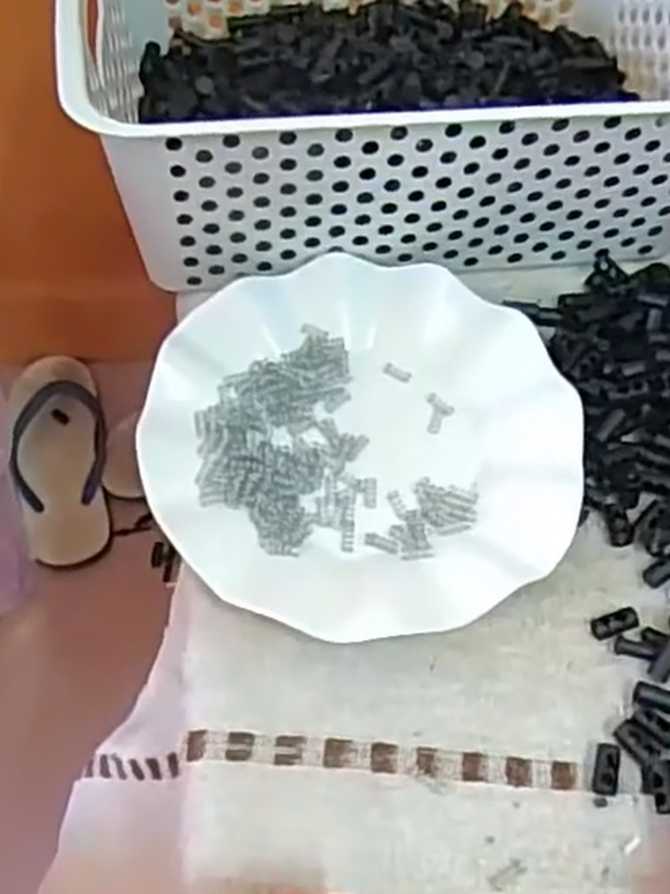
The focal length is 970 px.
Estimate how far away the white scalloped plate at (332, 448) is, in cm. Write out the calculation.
Edge pixels: (136, 448), (584, 448)
Physical size ≈ 19.5 cm
Size in the image = 584 - 136 = 448 px
Depth = focal length · physical size / size in the image = 970 · 19.5 / 448 = 42.2 cm
